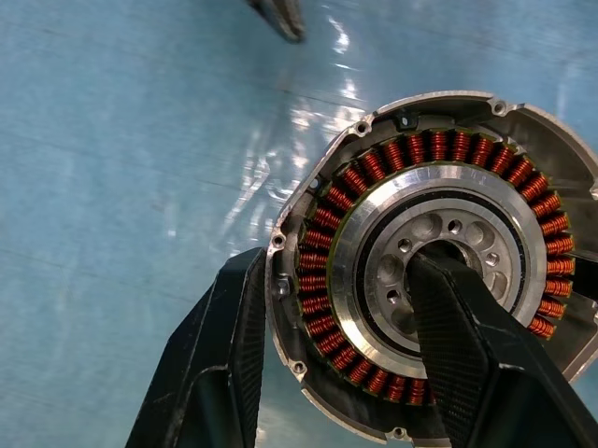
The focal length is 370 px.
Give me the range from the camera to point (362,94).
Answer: 13.9 cm
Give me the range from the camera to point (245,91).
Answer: 13.8 cm
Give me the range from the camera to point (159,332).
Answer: 13.2 cm
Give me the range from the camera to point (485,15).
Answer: 14.6 cm
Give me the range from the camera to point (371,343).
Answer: 10.3 cm
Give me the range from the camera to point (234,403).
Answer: 6.2 cm
